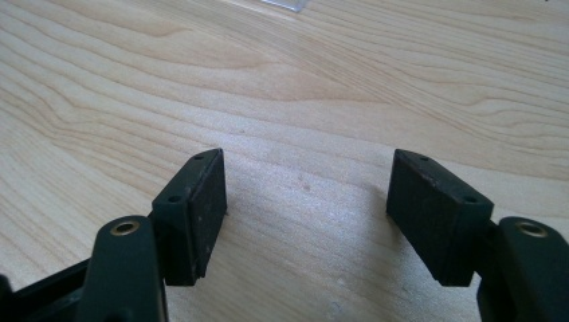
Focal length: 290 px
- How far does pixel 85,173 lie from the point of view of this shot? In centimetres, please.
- Maybe 11 cm.
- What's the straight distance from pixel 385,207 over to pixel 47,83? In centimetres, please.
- Approximately 16 cm.
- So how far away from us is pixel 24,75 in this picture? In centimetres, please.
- It's roughly 14 cm from the lens.
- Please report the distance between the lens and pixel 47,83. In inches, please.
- Roughly 5 in.
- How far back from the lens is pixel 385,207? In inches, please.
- Close to 4 in.
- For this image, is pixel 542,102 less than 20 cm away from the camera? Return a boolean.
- True
